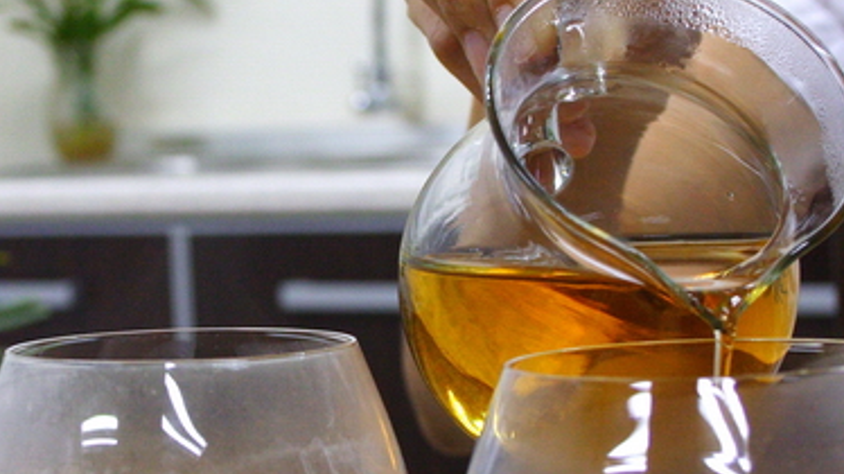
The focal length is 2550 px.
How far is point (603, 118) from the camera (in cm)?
56.3
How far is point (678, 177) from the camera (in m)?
0.562
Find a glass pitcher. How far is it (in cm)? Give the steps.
Location: (628, 179)
Opposite edges: (407, 337), (818, 44)
Apparent span = √((818 - 407)² + (337 - 44)²) = 505 px
Actual span ≈ 11.1 cm
Distance from the camera = focal length · actual span / apparent span = 2550 · 11.1 / 505 = 56.0 cm
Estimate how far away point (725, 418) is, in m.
0.462
